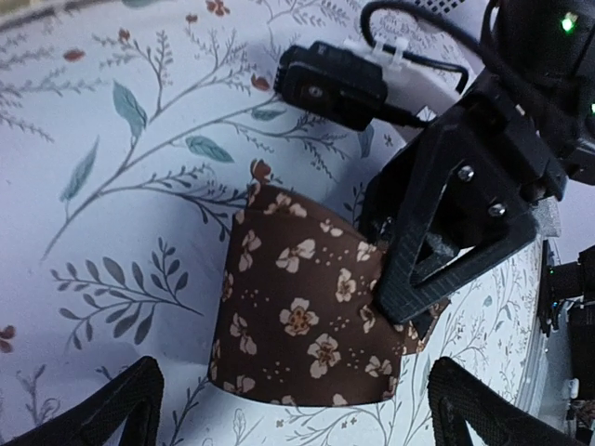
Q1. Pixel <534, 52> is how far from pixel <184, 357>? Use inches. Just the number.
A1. 8.7

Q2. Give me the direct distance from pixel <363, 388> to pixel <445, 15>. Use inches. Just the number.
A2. 17.1

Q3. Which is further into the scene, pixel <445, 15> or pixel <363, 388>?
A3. pixel <445, 15>

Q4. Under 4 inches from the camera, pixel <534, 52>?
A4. no

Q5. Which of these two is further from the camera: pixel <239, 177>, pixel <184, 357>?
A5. pixel <239, 177>

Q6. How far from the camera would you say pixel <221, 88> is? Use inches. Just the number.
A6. 5.7

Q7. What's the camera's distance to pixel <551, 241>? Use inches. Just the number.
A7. 20.8

